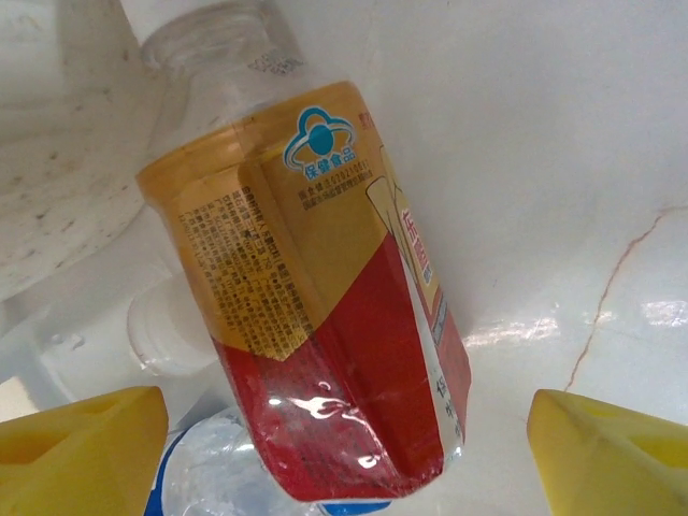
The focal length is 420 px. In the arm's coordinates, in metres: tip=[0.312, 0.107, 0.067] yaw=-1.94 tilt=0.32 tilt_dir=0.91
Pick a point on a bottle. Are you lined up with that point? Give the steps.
Bottle: at (312, 312)
Spot straight below the gripper: (348, 409)
Error right in the picture ≈ -0.006 m
Error up in the picture ≈ 0.024 m
Picture right, in the arm's axes = (cos(yaw), sin(yaw)) = (cos(-1.94), sin(-1.94)) = (-0.361, -0.933)
Picture up, in the arm's axes = (-sin(yaw), cos(yaw)) = (0.933, -0.361)
Move = error right × picture right + error up × picture up = -0.006 × (-0.361, -0.933) + 0.024 × (0.933, -0.361) = (0.025, -0.003) m
New position = tip + move = (0.312, 0.107) + (0.025, -0.003) = (0.337, 0.104) m
Distance to move = √(0.025² + (-0.003)²) = 0.025 m
Lined up (within 0.02 m)? 0.025 ≥ 0.02, so no
